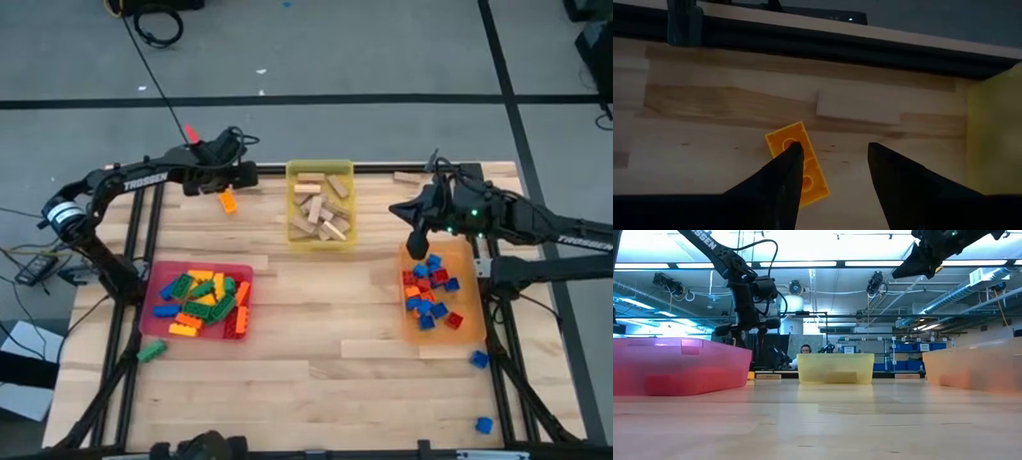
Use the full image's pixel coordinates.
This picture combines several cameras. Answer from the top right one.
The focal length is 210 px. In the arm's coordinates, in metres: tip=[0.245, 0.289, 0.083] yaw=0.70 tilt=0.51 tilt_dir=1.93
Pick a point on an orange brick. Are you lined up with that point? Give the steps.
Orange brick: at (815, 178)
Spot straight below the gripper: (813, 149)
Error right in the picture ≈ -0.002 m
Error up in the picture ≈ -0.023 m
Picture right, in the arm's axes = (cos(yaw), sin(yaw)) = (cos(0.70), sin(0.70)) = (0.765, 0.644)
Picture up, in the arm's axes = (-sin(yaw), cos(yaw)) = (-0.644, 0.765)
Move = error right × picture right + error up × picture up = -0.002 × (0.765, 0.644) + (-0.023) × (-0.644, 0.765) = (0.013, -0.019) m
Target = tip + move = (0.245, 0.289) + (0.013, -0.019) = (0.258, 0.270) m
Distance to move = √(0.013² + (-0.019)²) = 0.023 m
Lined up (within 0.02 m)? 0.023 ≥ 0.02, so no
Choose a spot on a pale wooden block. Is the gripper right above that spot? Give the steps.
Pale wooden block: at (858, 108)
Spot straight below the gripper: (813, 149)
Error right in the picture ≈ 0.038 m
Error up in the picture ≈ 0.036 m
Picture right, in the arm's axes = (cos(yaw), sin(yaw)) = (cos(0.70), sin(0.70)) = (0.765, 0.644)
Picture up, in the arm's axes = (-sin(yaw), cos(yaw)) = (-0.644, 0.765)
Move = error right × picture right + error up × picture up = 0.038 × (0.765, 0.644) + 0.036 × (-0.644, 0.765) = (0.006, 0.052) m
Target = tip + move = (0.245, 0.289) + (0.006, 0.052) = (0.251, 0.341) m
Distance to move = √(0.006² + 0.052²) = 0.052 m
Lined up (within 0.02 m)? 0.052 ≥ 0.02, so no
